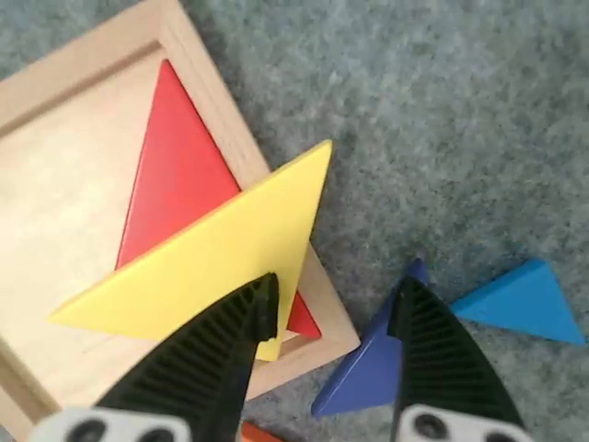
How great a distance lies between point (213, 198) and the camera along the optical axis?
0.123 meters

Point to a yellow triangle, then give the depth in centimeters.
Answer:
(222, 250), 12.3 centimeters

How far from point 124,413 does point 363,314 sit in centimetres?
8.8

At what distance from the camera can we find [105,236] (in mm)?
131

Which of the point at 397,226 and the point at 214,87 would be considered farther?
the point at 397,226

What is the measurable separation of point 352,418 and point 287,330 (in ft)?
0.152

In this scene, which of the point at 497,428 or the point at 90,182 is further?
the point at 90,182

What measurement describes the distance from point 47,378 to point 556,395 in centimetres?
18.6

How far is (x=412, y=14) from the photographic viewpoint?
11.8 cm

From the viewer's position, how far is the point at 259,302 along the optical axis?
11.1 cm

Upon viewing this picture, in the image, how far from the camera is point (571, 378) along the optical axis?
155 millimetres

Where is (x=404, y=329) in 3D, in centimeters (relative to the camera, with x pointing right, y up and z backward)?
(2.5, -2.7, -10.4)

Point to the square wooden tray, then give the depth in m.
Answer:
[84,63], 0.113 m

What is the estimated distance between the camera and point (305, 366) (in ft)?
0.458

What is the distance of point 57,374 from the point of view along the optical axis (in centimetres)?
14.6

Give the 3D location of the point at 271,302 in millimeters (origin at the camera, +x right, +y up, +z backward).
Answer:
(-9, -22, -114)

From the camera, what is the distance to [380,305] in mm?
144

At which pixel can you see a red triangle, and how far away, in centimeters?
(176, 176), 12.1 centimeters

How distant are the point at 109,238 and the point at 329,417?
0.333 ft

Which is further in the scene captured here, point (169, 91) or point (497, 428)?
point (169, 91)

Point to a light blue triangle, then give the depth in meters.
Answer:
[515, 305], 0.135 meters
